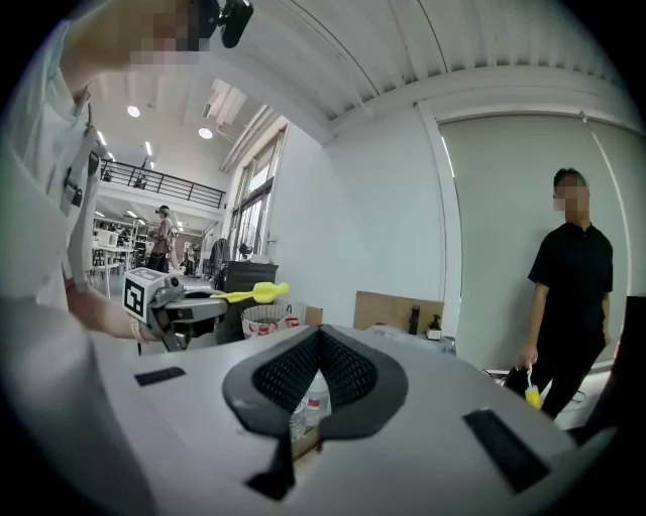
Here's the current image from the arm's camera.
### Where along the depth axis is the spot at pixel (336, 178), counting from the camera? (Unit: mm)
Maybe 1497 millimeters.

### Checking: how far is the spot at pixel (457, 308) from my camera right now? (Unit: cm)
The spot at pixel (457, 308) sits about 68.1 centimeters away.

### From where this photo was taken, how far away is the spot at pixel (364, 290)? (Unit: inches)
Depth: 44.3 inches.

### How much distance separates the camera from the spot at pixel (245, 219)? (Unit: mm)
Maybe 3932 millimeters.

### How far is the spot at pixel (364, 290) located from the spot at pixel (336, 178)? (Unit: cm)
Estimated: 114.8 centimeters.

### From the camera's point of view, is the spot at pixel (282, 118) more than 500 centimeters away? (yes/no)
no

